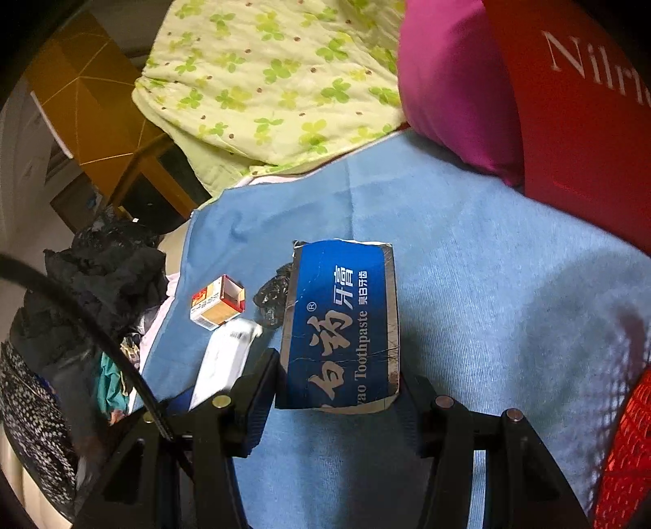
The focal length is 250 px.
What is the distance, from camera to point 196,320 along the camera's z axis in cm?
34.3

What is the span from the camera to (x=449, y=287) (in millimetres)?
198

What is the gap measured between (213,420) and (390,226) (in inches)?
10.69

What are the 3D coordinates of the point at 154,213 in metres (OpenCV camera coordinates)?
(-0.774, -0.320, 0.871)

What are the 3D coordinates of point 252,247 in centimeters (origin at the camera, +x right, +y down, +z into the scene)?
(-15.3, -7.7, 47.3)

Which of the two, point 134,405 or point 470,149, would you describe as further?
point 134,405

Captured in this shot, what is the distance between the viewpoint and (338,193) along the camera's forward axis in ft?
1.34

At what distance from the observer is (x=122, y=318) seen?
523 millimetres

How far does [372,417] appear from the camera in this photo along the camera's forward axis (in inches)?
6.46

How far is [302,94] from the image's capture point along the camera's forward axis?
24.81 inches

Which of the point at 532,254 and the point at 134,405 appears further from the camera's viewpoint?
the point at 134,405

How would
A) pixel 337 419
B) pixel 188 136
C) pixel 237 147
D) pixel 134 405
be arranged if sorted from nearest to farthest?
1. pixel 337 419
2. pixel 134 405
3. pixel 237 147
4. pixel 188 136

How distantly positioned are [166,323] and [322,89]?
2.651ft

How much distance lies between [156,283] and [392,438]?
78.5cm

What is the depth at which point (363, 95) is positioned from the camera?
0.57 metres

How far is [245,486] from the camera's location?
16.9cm

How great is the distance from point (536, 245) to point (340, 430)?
0.24 metres
